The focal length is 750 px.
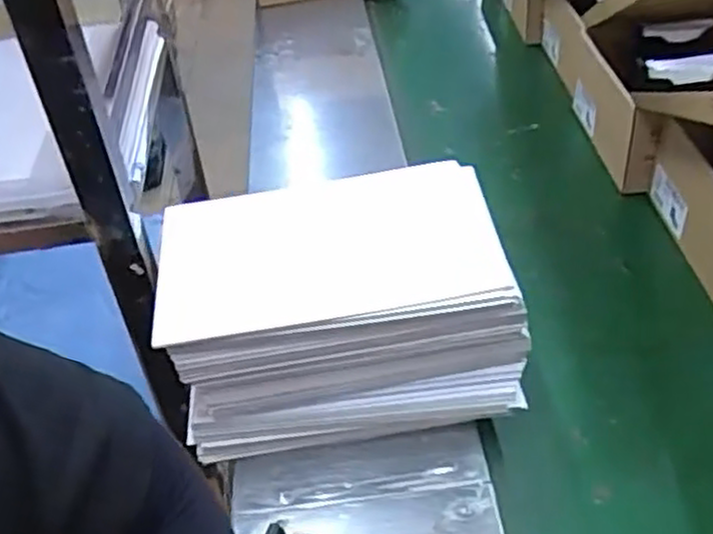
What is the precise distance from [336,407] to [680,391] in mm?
353

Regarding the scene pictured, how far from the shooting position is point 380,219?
773mm

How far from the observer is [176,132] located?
3.571ft

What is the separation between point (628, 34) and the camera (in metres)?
1.08

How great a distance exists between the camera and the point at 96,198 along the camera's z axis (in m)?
0.64

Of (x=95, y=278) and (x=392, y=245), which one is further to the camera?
(x=392, y=245)

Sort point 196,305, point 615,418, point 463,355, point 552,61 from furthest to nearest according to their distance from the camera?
point 552,61
point 196,305
point 615,418
point 463,355

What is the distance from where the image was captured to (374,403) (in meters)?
0.69

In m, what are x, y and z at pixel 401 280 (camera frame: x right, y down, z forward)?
(0.048, 0.014, 0.801)

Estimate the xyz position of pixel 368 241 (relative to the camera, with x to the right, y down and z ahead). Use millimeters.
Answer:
(12, -27, 787)

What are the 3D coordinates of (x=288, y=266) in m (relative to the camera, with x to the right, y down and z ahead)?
(-0.073, -0.001, 0.805)

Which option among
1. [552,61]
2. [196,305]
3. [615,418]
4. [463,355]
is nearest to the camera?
[463,355]

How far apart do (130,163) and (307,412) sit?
28.2 centimetres

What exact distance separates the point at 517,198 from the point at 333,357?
1.668 ft

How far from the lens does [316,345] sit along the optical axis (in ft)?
2.06

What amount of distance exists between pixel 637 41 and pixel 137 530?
3.273 ft

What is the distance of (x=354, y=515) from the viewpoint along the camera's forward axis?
2.138 feet

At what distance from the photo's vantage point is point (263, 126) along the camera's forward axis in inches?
47.76

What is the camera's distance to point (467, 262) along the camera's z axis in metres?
0.79

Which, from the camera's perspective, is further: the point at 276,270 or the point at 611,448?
the point at 276,270

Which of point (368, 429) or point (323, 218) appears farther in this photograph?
point (323, 218)

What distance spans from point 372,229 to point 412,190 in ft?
0.20

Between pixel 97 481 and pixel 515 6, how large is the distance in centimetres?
133.4
